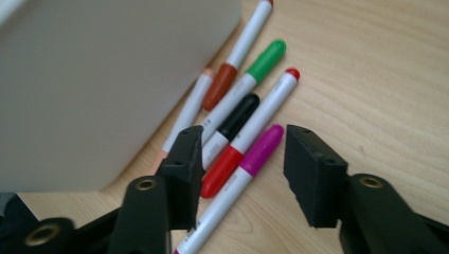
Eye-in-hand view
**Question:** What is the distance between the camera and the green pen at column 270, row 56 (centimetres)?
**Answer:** About 20.9 centimetres from the camera.

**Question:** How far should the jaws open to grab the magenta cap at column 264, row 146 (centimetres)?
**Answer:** 1.5 centimetres, roughly.

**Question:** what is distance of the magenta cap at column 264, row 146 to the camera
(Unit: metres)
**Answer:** I'd say 0.184 metres.

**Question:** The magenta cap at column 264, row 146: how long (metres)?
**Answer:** 0.045 metres.

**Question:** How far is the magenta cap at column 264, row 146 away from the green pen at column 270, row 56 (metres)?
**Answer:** It comes to 0.084 metres.

